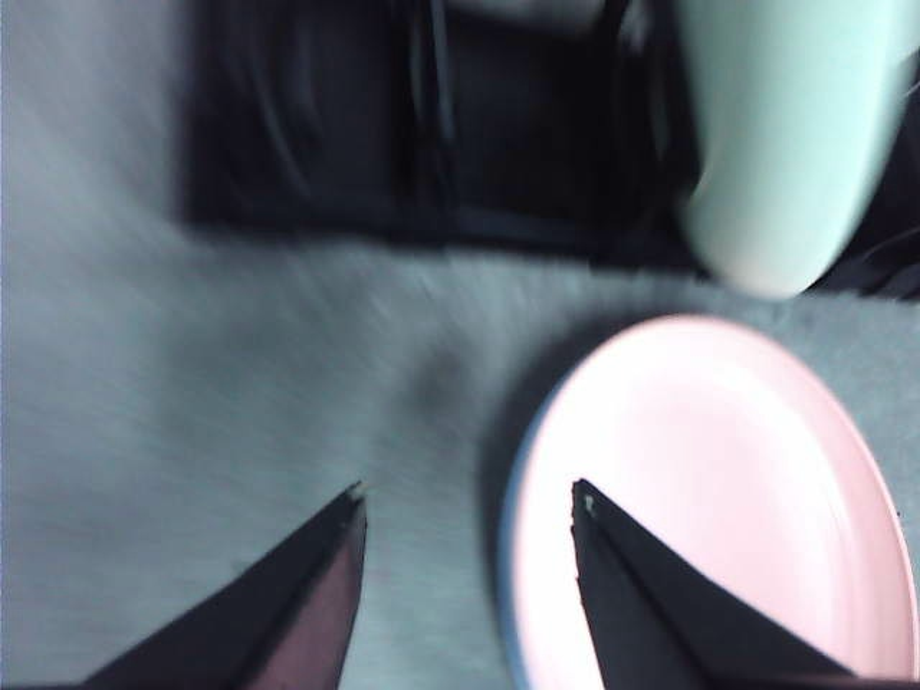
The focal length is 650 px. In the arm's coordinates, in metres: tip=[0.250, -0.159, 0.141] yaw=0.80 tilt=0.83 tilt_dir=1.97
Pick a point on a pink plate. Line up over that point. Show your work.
Pink plate: pixel (692, 417)
Where the gripper would land: (342, 551)
Offset right in the image ≈ 0.147 m
Offset up in the image ≈ 0.059 m
Image right, in the arm's axes = (cos(yaw), sin(yaw)) = (cos(0.80), sin(0.80)) = (0.697, 0.717)
Image up, in the arm's axes = (-sin(yaw), cos(yaw)) = (-0.717, 0.697)
Move = offset right × image right + offset up × image up = 0.147 × (0.697, 0.717) + 0.059 × (-0.717, 0.697) = (0.060, 0.147) m
Target = tip + move = (0.250, -0.159) + (0.060, 0.147) = (0.310, -0.012) m
Length of the move = √(0.060² + 0.147²) = 0.159 m
Already lined up (within 0.02 m)? 0.159 ≥ 0.02, so no
